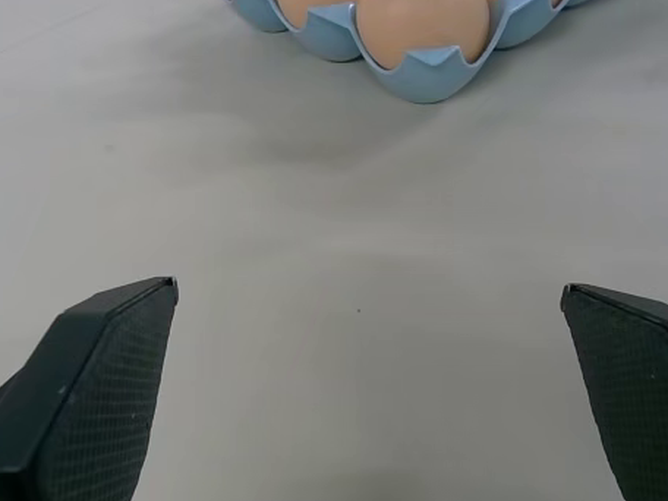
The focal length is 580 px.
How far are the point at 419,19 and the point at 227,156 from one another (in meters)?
0.085

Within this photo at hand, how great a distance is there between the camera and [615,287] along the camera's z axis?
15.0cm

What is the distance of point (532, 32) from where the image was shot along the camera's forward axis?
227 millimetres

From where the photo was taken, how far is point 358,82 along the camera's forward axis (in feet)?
0.800

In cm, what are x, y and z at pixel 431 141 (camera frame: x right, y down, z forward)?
(3.6, -4.0, 21.6)

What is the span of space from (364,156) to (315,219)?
36 mm

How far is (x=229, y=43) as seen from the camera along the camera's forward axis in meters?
0.276

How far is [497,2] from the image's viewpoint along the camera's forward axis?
212 millimetres

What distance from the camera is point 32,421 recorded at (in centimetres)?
5.9

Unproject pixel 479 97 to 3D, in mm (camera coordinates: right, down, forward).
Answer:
(58, -61, 230)

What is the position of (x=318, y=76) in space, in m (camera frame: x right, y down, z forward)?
(-0.007, -0.075, 0.250)

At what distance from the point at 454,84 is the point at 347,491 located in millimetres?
148

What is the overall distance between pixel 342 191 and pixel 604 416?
0.128 metres

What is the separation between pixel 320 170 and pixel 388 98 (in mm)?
48

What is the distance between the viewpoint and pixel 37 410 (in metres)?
0.060

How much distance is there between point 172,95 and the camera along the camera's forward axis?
0.826 ft

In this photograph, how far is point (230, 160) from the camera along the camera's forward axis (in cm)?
21.9
